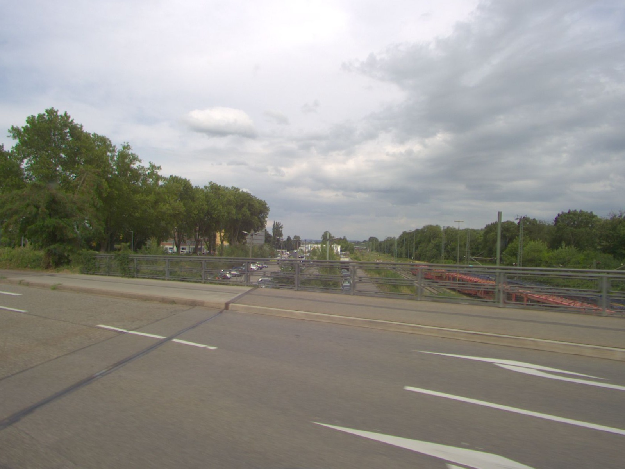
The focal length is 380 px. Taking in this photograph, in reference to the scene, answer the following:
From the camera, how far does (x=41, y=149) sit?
52.1 metres

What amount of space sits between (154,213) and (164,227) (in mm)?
7210

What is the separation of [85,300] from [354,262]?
8273 mm

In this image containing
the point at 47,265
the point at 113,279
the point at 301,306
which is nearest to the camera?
the point at 301,306

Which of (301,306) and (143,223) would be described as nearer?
(301,306)

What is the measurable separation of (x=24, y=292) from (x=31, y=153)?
161 feet

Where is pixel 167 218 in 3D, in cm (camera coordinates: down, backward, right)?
(-289, -7077, -2732)

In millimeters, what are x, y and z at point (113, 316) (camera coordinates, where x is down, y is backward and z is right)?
(1805, -8517, -4579)

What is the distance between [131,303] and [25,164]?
6259cm

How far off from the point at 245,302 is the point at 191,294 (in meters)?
2.33

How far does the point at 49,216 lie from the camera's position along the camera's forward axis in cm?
2059

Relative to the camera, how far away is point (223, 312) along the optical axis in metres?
9.64

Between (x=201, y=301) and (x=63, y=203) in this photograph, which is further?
(x=63, y=203)

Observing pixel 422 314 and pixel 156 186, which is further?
pixel 156 186

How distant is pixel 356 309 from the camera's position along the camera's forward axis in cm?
962

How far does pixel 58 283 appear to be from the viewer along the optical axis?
46.6 feet

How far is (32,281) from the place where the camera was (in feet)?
49.8

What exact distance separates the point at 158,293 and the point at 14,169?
52.2 meters

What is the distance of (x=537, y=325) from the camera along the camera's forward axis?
318 inches

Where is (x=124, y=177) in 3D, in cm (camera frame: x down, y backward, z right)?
(-960, -6591, -3310)

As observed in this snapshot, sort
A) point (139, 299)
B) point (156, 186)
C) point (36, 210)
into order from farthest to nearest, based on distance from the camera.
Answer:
point (156, 186), point (36, 210), point (139, 299)

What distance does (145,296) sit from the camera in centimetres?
1163

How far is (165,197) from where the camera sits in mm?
76121
